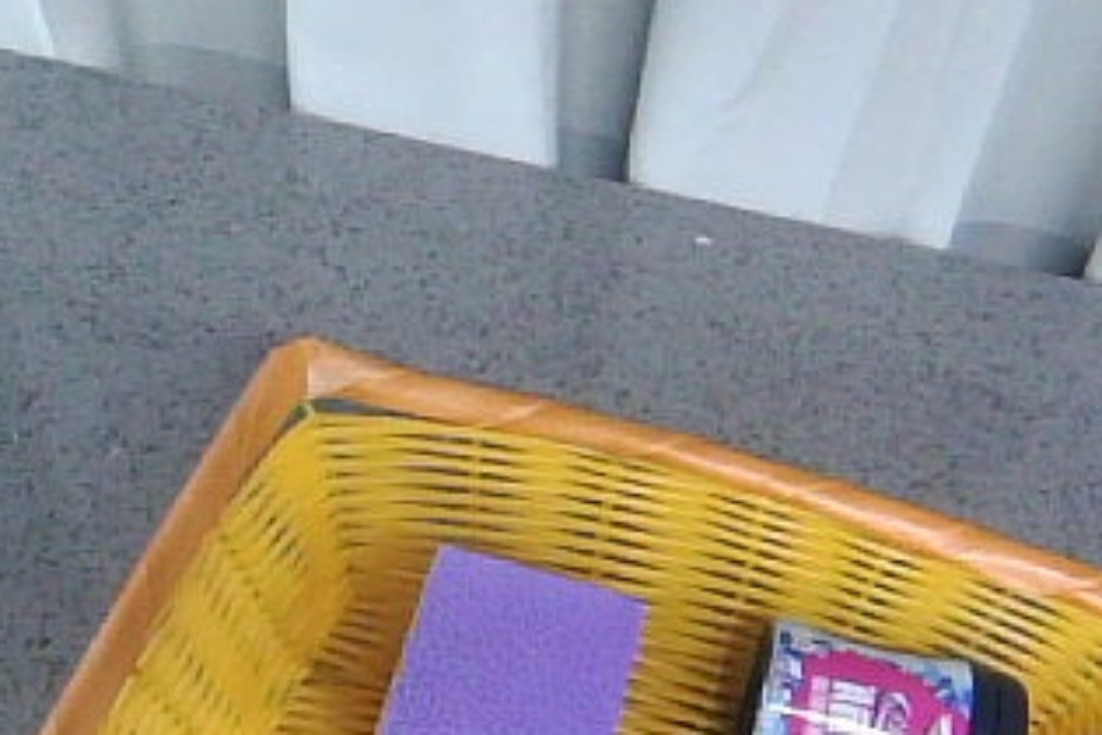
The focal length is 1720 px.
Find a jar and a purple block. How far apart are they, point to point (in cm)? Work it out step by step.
Jar: at (904, 729), depth ≈ 48.6 cm
Purple block: at (509, 694), depth ≈ 45.2 cm
Offset in the image plane ≈ 10.9 cm
Depth offset = 48.6 - 45.2 = 3.4 cm
Total distance = √(offset in the image plane² + depth offset²) = √(10.9² + 3.4²) = 11.4 cm
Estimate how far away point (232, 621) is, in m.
0.48
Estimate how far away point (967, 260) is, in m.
0.66
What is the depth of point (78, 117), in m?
0.62
